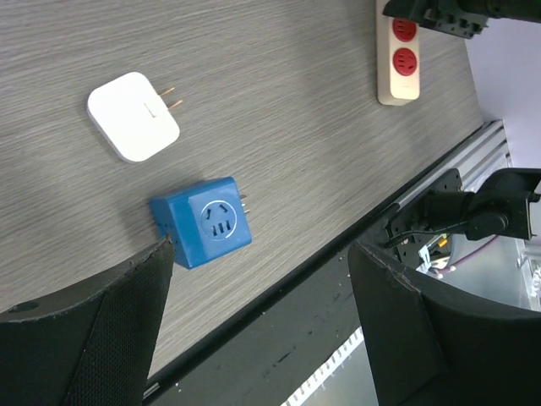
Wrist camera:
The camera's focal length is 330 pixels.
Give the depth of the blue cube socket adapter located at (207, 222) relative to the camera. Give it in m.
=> The camera is 0.259 m from the blue cube socket adapter located at (207, 222).
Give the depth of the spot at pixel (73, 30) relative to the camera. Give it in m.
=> The camera is 0.260 m from the spot at pixel (73, 30).
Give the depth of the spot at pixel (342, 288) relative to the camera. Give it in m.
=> The camera is 0.420 m from the spot at pixel (342, 288).
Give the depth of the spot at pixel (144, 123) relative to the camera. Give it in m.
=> The camera is 0.274 m from the spot at pixel (144, 123).
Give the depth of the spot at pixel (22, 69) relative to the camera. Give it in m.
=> The camera is 0.242 m from the spot at pixel (22, 69).
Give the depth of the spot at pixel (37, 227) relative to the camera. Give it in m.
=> The camera is 0.248 m from the spot at pixel (37, 227).
